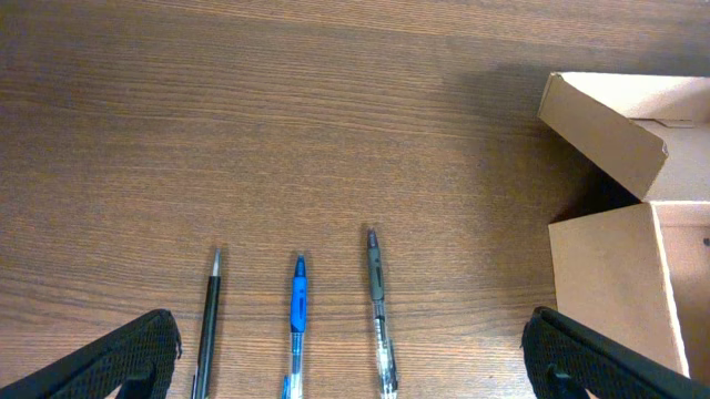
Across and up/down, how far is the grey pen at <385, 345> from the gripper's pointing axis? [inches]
0.9 inches to the right, then 6.0 inches down

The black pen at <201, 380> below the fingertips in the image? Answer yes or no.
yes

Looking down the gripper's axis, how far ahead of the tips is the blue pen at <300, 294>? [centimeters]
14.5 centimeters

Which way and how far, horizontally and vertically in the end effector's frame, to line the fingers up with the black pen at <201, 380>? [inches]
4.4 inches to the left, then 6.4 inches down

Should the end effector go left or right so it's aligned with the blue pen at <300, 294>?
left

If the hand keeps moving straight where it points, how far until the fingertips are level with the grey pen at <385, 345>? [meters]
0.130 meters

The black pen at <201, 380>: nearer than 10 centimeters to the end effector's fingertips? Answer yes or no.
no

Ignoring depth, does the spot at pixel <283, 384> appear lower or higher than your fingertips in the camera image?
lower

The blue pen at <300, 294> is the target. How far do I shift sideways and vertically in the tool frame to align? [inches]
1.7 inches to the left, then 4.5 inches down

